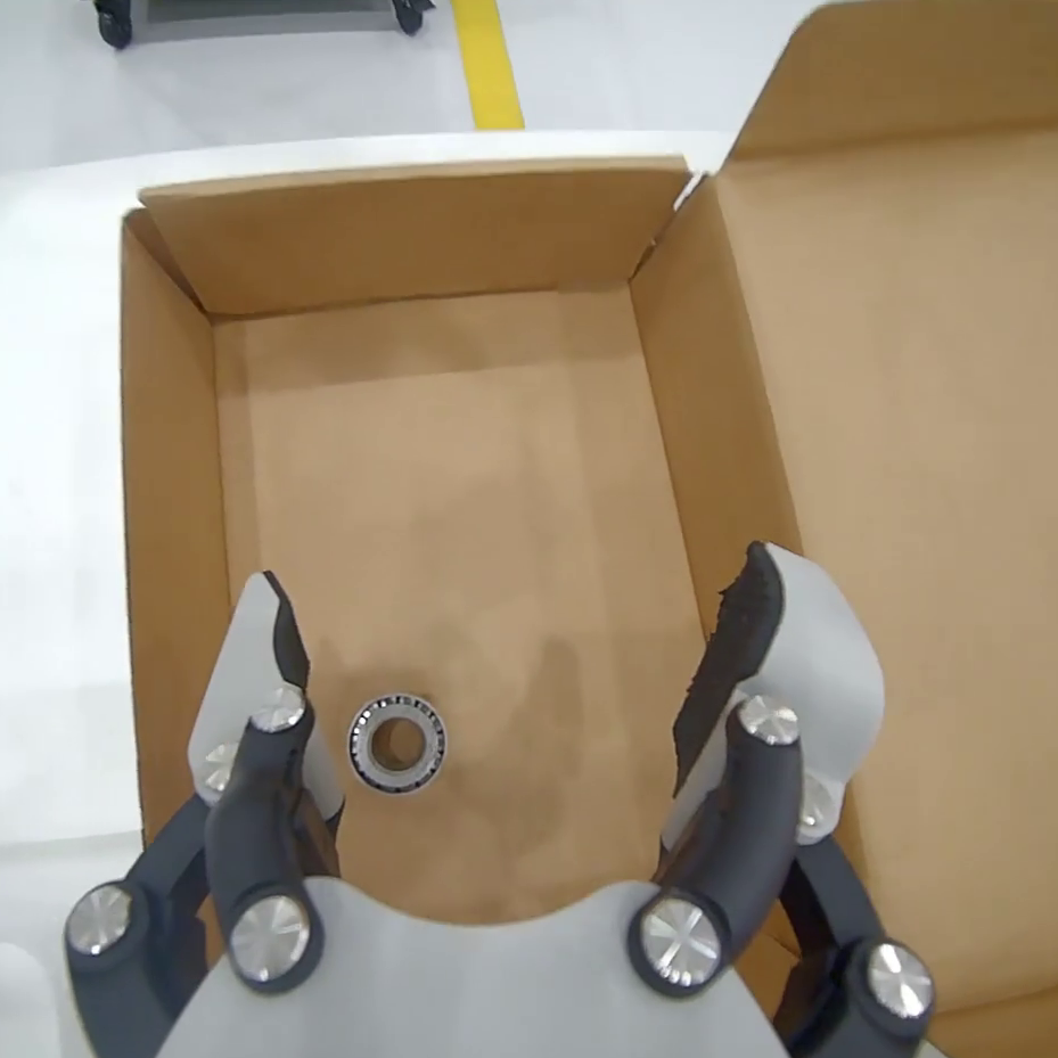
> what is distance of the small metal bearing seen at [399, 706] to the camera
Answer in a sentence.
I'd say 8.1 in.
> Tell me how wide the small metal bearing seen at [399, 706] is. Tell me briefly.
roughly 1.4 in
> How far is the box seen at [941, 343] from me, looking through this camera? Answer in a sentence.
It's about 7.1 in away.
